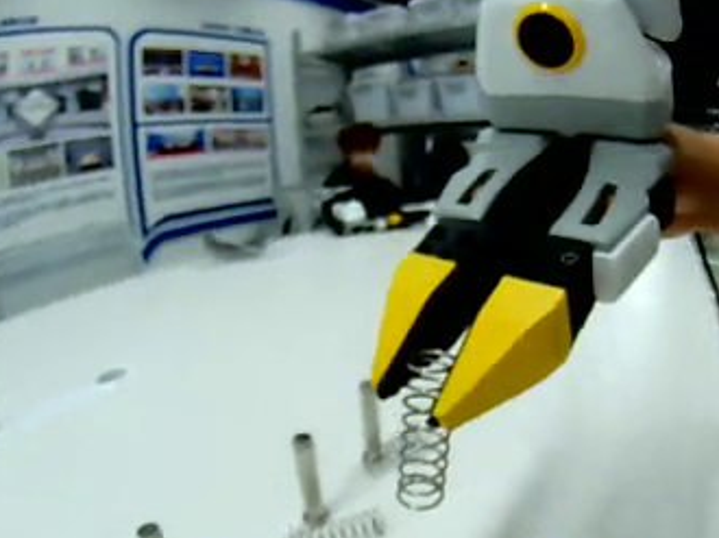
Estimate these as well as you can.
Operator: How far does the point at (661, 20) sit from the loose spring at (334, 536)? Measure in mm. A rough figure will do.
Robot: 293 mm
Operator: Can you tell if the loose spring at (334, 536) is closer to the camera than the point at (57, 319)?
Robot: Yes
Operator: How big is the depth gap between the point at (336, 462) and the point at (635, 86)? Measure in mm. A rough figure will do.
Robot: 159 mm
Operator: Of the two, the point at (423, 27) and the point at (223, 384), which is closest to the camera?
Robot: The point at (223, 384)
